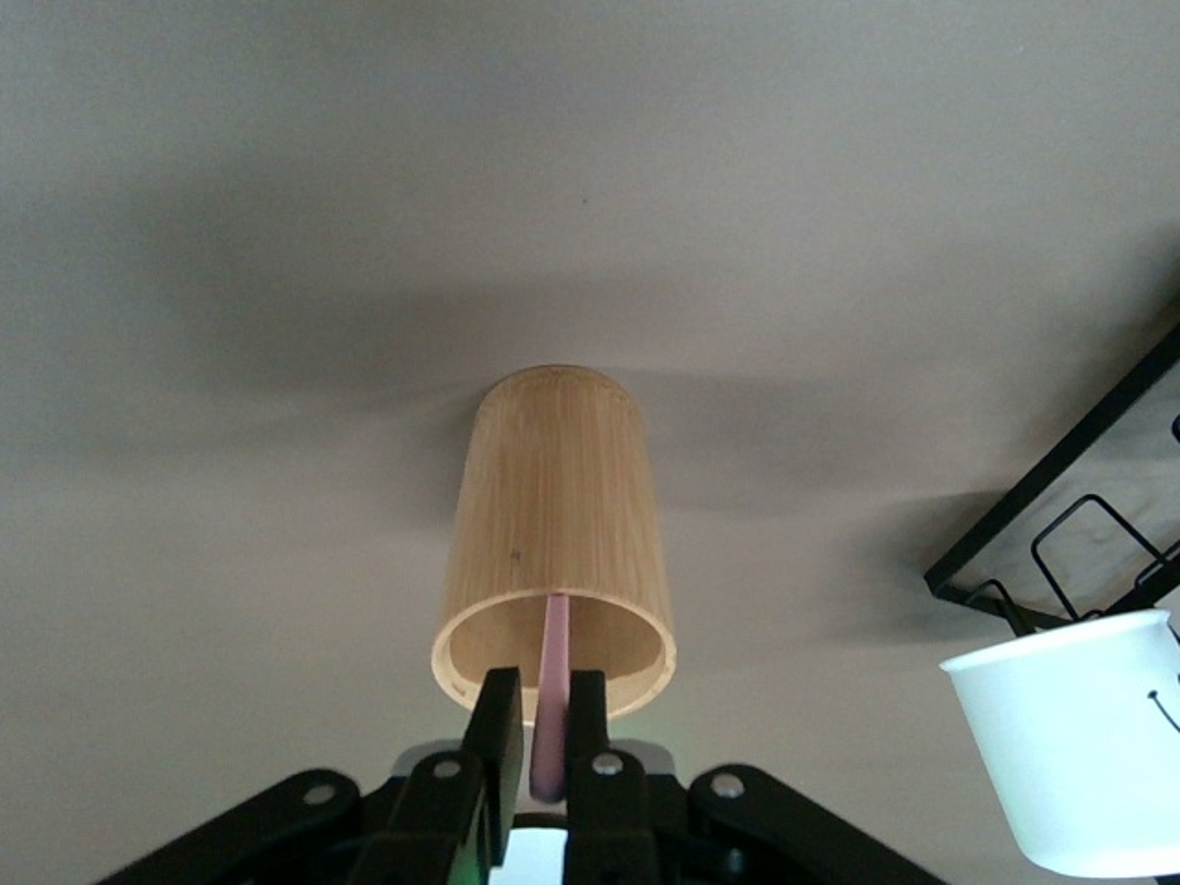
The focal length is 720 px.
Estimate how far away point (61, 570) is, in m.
0.390
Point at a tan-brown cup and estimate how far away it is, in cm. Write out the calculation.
Location: (555, 517)
Edges: (452, 554), (659, 532)
Size in the image = sqrt((659 - 452)**2 + (554 - 532)**2) = 208 px
Physical size ~ 7.5 cm
Depth = focal length * physical size / size in the image = 720 * 7.5 / 208 = 26.0 cm
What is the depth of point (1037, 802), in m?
0.282
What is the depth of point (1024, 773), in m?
0.286
